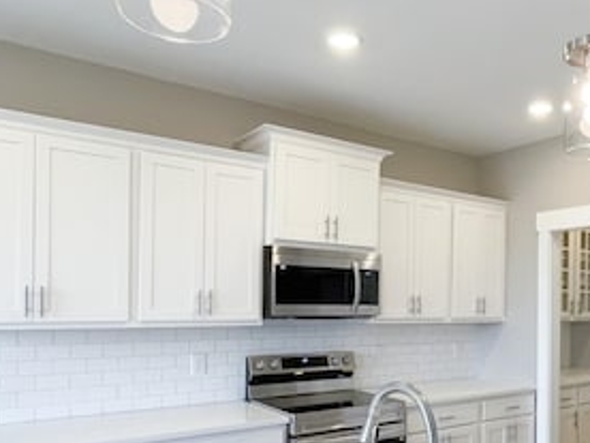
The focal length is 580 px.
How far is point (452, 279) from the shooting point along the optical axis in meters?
4.09

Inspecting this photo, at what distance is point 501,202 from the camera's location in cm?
436

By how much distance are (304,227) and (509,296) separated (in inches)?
74.0

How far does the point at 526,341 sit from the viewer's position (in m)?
4.06

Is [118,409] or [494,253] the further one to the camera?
[494,253]

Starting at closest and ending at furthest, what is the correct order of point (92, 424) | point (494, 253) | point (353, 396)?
point (92, 424) < point (353, 396) < point (494, 253)

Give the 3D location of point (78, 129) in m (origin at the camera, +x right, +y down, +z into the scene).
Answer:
(-0.96, -0.40, 3.03)

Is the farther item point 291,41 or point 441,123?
point 441,123

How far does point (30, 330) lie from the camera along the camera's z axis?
305 cm

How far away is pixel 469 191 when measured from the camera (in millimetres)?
4705

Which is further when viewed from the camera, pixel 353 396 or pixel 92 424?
pixel 353 396

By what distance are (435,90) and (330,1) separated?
1.10 m

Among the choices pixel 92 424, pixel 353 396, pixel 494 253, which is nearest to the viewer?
pixel 92 424

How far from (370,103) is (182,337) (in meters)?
1.82

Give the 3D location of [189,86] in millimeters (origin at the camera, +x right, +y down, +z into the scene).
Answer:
(-556, -743, 3672)

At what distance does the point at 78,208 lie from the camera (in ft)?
9.79

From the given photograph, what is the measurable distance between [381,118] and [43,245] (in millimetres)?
2207

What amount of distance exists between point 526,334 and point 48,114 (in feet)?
10.9

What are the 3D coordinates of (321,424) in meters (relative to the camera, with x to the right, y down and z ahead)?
(0.16, 1.09, 3.01)

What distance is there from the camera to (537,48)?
280 centimetres

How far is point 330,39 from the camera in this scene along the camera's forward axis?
116 inches

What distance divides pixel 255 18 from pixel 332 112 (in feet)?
4.08

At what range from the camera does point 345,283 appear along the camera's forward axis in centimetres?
353
